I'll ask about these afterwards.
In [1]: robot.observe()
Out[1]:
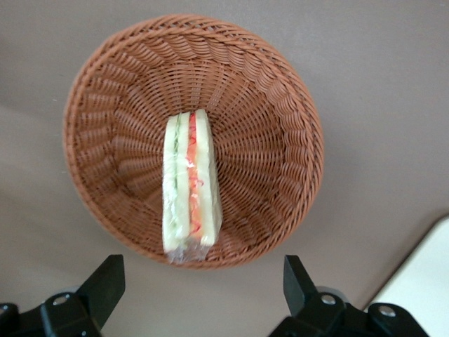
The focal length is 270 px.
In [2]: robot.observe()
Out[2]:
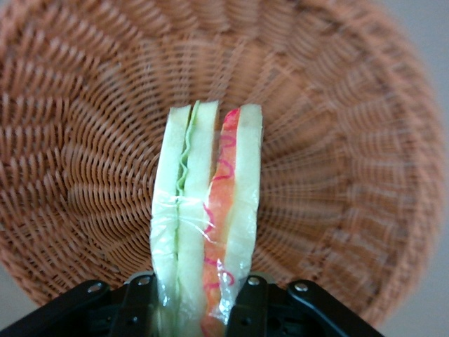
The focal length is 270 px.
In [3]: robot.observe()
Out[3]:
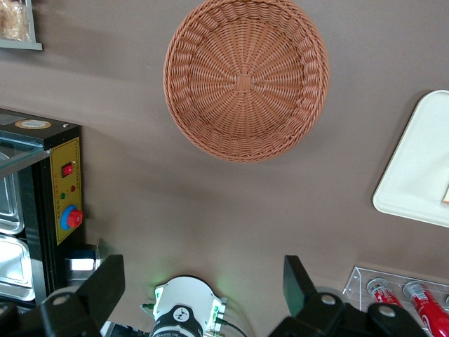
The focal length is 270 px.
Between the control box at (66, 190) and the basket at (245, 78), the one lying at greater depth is the control box.
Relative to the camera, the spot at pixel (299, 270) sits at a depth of 128 mm.
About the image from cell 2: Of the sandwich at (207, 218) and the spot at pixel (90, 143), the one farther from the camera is the spot at pixel (90, 143).
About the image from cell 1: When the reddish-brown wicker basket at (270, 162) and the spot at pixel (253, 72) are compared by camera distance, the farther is the reddish-brown wicker basket at (270, 162).
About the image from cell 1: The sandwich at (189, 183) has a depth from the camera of 268 mm.
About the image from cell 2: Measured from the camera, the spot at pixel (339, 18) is 125 mm away.
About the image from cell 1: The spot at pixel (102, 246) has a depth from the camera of 428 mm.
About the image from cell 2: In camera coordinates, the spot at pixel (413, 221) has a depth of 154 mm.
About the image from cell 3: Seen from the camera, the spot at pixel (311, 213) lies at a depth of 629 mm.
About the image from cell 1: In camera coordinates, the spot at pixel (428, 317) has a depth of 412 mm.
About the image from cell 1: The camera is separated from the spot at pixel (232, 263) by 344 mm.
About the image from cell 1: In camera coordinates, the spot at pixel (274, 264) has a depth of 408 mm.
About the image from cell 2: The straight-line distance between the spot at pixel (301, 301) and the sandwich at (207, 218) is 50 mm.
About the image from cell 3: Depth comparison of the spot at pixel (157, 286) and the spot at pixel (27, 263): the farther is the spot at pixel (157, 286).
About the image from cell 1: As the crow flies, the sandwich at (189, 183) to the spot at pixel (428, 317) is 426 mm.
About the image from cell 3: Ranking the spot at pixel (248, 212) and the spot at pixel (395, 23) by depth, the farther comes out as the spot at pixel (248, 212).
